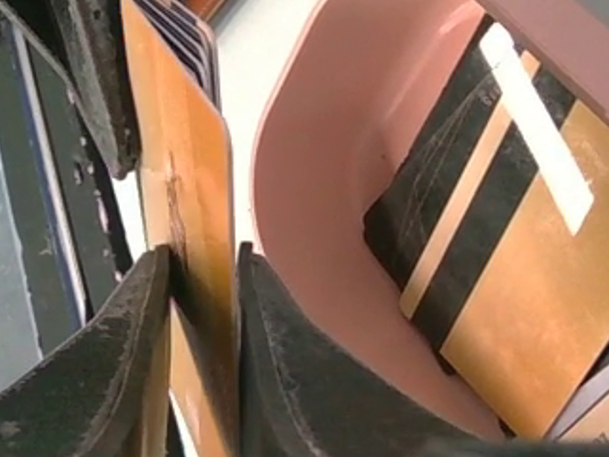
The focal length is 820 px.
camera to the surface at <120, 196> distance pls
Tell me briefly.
Depth: 16.0 inches.
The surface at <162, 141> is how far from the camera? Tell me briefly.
Somewhere near 5.2 inches.
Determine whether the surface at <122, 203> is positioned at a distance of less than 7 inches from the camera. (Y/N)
N
